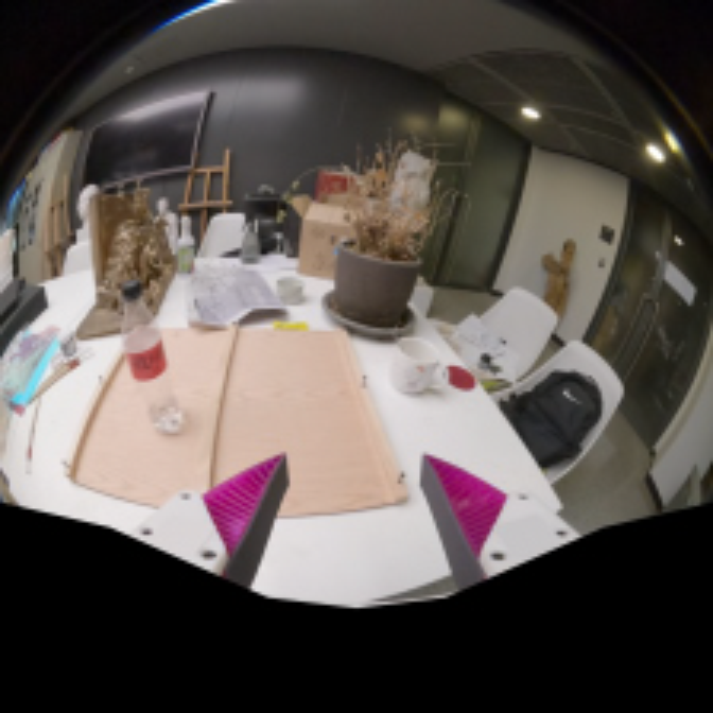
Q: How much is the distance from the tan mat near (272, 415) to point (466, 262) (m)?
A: 3.745 meters.
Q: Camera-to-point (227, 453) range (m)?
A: 0.366 meters.
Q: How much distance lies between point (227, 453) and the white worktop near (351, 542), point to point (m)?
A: 0.221 meters.
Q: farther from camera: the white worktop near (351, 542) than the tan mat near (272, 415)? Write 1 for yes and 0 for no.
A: 0
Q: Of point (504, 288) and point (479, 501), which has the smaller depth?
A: Point (479, 501).
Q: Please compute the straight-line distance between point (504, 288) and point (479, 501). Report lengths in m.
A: 4.465 meters.
